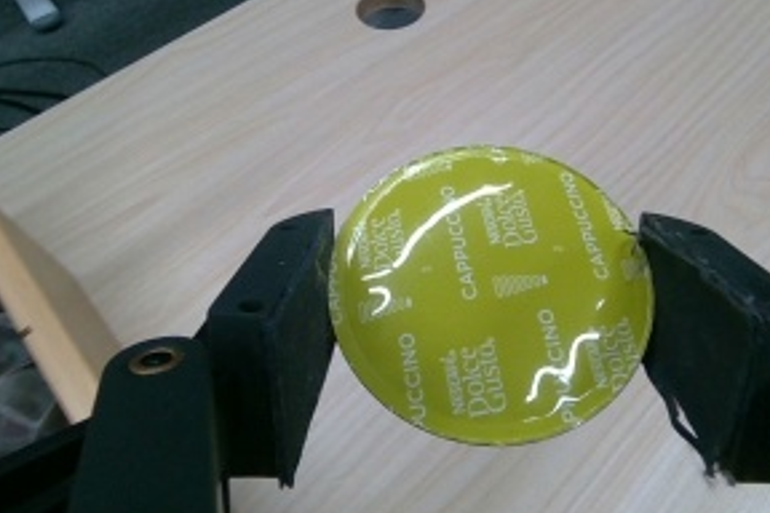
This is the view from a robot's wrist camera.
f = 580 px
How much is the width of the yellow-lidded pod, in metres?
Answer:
0.048
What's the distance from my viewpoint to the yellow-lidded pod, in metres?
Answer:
0.086
